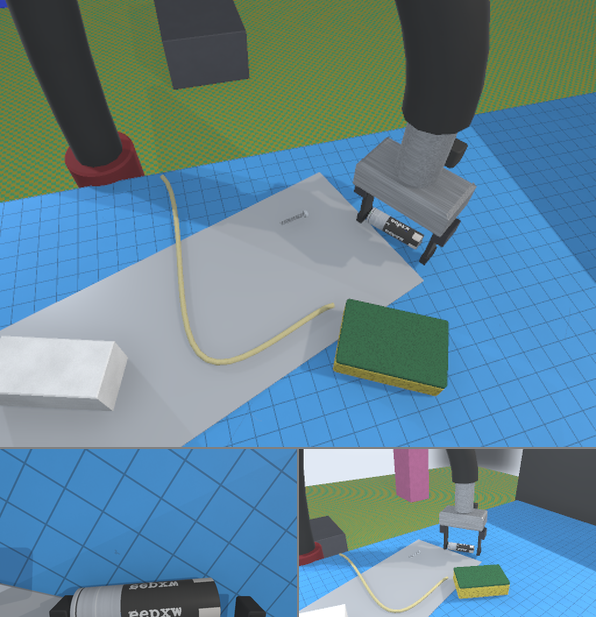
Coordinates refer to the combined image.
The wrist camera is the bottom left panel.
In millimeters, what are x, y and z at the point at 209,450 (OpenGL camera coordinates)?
(31, 41, -89)

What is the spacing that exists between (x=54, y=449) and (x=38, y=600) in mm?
83

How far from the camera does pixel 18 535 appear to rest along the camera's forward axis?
0.331 feet

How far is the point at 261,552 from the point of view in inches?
3.82

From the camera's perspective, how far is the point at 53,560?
10.3 centimetres

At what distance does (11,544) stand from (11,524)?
0.037 ft

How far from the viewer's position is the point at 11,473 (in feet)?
0.31

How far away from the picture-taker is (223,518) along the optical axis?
0.310 feet

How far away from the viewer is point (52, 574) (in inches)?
4.10

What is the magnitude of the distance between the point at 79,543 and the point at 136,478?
47 mm

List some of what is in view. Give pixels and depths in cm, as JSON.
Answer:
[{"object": "battery", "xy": [145, 605], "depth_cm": 8.2}]

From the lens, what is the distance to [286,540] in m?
0.10

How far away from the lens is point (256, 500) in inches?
3.63

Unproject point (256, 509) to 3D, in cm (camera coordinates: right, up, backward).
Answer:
(5.8, 1.3, -9.3)

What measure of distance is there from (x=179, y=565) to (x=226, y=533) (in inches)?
1.24
